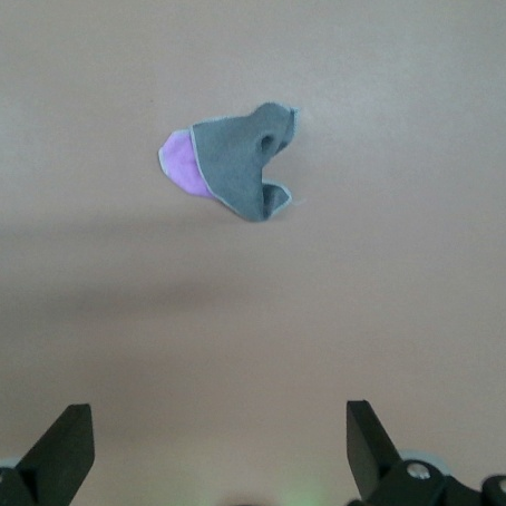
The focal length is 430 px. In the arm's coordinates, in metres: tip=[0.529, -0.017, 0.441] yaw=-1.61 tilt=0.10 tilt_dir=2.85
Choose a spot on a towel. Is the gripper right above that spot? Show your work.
Towel: pixel (239, 166)
Spot straight below the gripper: (247, 227)
Offset right in the picture ≈ -0.009 m
Offset up in the picture ≈ 0.084 m
Picture right, in the arm's axes = (cos(yaw), sin(yaw)) = (cos(-1.61), sin(-1.61)) = (-0.039, -0.999)
Picture up, in the arm's axes = (-sin(yaw), cos(yaw)) = (0.999, -0.039)
Move = offset right × picture right + offset up × picture up = -0.009 × (-0.039, -0.999) + 0.084 × (0.999, -0.039) = (0.084, 0.006) m
Goal = tip + move = (0.529, -0.017) + (0.084, 0.006) = (0.613, -0.011) m
Length of the move = √(0.084² + 0.006²) = 0.084 m
Lined up (within 0.02 m)? 0.084 ≥ 0.02, so no
